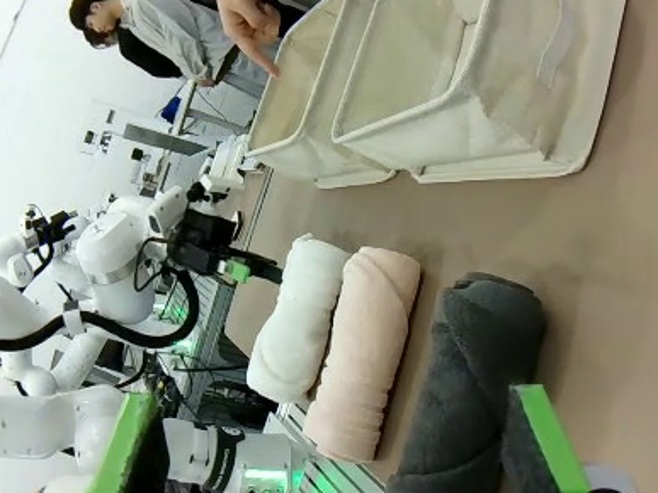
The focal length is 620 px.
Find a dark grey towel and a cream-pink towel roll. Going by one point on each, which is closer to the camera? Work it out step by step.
Dark grey towel: at (488, 327), depth ~ 41.9 cm
Cream-pink towel roll: at (344, 417), depth ~ 58.7 cm
Depths: 41.9 < 58.7
Closer to the camera: dark grey towel
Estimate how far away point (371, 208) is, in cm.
81.4
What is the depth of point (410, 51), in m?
0.691
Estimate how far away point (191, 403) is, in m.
2.145
